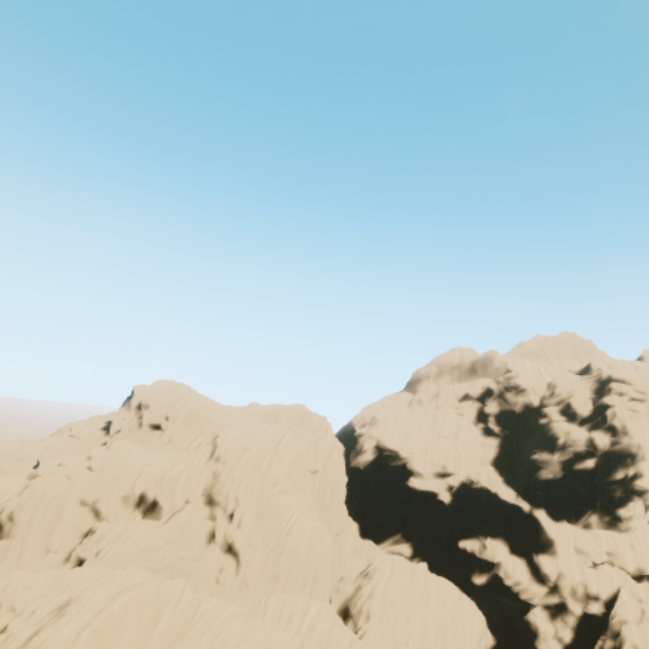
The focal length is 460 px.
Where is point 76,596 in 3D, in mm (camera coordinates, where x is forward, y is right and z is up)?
(29214, -14806, -16138)

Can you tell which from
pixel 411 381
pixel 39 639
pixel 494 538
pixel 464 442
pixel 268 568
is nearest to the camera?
pixel 39 639

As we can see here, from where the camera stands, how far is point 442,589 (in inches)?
1988

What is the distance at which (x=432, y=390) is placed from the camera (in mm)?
70281

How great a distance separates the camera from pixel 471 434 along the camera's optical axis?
61.9 metres

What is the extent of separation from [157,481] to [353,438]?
29251 mm

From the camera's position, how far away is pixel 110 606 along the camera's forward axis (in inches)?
1102

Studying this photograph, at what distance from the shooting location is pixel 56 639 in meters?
25.4

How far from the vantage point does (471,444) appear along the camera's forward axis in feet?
200

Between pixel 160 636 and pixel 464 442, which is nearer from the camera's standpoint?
pixel 160 636

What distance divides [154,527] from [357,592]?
19.8 m

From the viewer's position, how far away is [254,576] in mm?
41424

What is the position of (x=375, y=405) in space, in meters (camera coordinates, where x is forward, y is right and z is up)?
(71.18, 7.79, -12.25)

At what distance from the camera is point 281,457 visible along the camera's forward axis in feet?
181

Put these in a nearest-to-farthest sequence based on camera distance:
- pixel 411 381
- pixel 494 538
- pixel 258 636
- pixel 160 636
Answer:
pixel 160 636 → pixel 258 636 → pixel 494 538 → pixel 411 381

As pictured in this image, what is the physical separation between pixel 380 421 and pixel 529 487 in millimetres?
19506

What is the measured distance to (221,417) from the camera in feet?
198

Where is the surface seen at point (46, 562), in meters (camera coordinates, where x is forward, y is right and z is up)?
(40.56, -23.22, -19.75)

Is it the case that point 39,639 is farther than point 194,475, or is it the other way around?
point 194,475

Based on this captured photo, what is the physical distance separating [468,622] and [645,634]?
14773mm

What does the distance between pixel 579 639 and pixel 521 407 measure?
23.7m

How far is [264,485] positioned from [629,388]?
42.2 meters

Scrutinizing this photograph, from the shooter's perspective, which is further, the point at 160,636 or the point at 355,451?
the point at 355,451
